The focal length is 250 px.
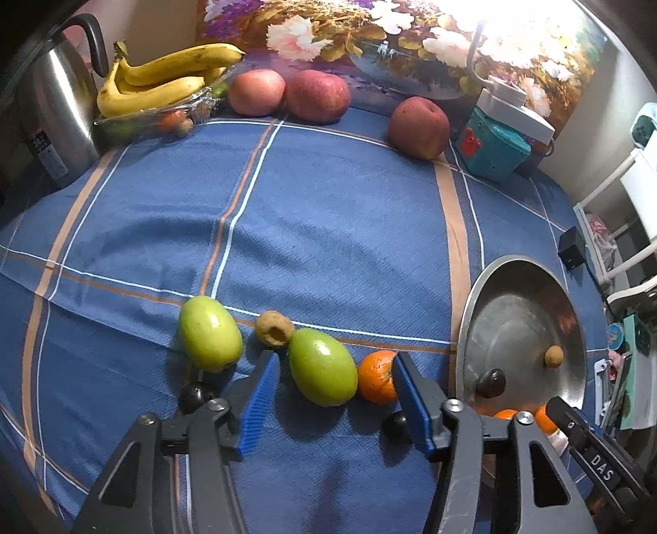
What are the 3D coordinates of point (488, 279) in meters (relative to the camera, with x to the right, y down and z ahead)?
(0.133, 0.008, 0.180)

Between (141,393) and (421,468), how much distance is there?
21.7 centimetres

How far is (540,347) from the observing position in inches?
7.74

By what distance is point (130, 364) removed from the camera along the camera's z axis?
0.14 m

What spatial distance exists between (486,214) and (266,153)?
10.04 inches

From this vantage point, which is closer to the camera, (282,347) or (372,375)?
(372,375)

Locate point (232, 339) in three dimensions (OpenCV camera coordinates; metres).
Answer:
(-0.057, 0.042, 0.136)

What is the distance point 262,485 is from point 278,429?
46mm

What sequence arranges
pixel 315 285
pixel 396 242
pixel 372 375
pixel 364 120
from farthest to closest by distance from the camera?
pixel 364 120 → pixel 396 242 → pixel 315 285 → pixel 372 375

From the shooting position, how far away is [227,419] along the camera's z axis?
6.7cm

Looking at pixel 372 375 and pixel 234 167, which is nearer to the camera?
pixel 372 375

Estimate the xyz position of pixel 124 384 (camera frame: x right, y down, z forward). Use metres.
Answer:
(-0.154, 0.083, 0.128)

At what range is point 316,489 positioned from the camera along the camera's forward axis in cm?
12.2

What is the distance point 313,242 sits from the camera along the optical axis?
0.20m

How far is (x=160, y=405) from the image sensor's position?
0.13 meters

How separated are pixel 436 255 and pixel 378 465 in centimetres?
17.9

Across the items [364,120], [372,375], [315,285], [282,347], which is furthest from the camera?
[364,120]

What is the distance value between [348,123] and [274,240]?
0.20 meters

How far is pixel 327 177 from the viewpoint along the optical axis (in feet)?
0.76

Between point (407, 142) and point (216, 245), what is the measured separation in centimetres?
22.6

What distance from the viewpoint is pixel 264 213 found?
20.6 cm

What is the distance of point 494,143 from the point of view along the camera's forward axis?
0.23 metres
